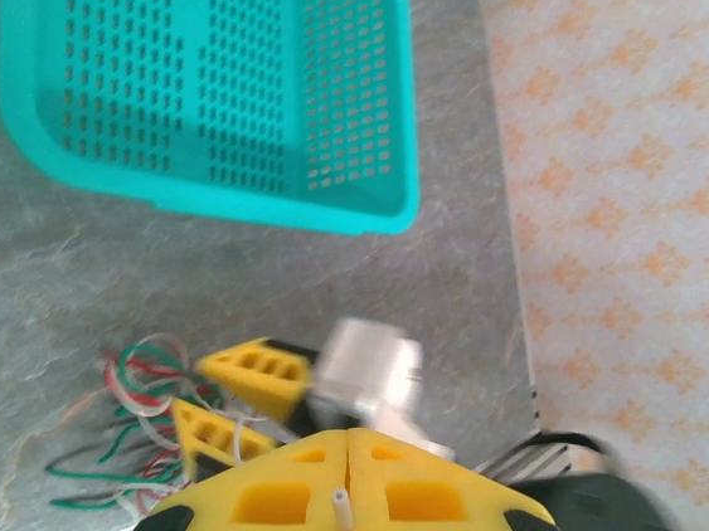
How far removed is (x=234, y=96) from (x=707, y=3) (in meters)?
0.591

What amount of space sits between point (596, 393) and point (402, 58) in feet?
1.873

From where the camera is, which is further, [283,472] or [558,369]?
[558,369]

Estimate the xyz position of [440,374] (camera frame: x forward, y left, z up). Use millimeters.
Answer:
(542, -93, -119)

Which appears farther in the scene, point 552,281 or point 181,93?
point 552,281

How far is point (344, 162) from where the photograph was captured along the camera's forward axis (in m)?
0.396

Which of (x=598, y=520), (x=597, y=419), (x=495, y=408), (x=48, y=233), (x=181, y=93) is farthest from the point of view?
(x=597, y=419)

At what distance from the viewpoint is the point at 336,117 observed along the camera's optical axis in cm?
40.4

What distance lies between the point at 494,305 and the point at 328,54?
1.242 ft

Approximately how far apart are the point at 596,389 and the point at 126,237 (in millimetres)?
664

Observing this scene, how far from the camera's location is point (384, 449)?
82mm

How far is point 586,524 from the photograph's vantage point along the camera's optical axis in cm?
17.3

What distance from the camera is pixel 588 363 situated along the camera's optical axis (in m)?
0.720

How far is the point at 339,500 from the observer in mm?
65

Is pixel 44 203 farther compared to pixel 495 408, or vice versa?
pixel 495 408

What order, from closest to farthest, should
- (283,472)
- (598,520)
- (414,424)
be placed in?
1. (283,472)
2. (598,520)
3. (414,424)

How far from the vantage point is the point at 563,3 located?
2.354ft

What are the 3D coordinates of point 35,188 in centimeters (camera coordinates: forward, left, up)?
(28.2, 18.6, 4.5)

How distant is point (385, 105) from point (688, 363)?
537 millimetres

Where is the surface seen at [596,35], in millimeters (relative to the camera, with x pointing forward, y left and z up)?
(691, -334, 317)

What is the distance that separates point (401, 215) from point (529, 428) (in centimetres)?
46.0

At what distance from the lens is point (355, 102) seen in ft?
1.293

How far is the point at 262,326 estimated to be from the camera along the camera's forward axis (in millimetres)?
385
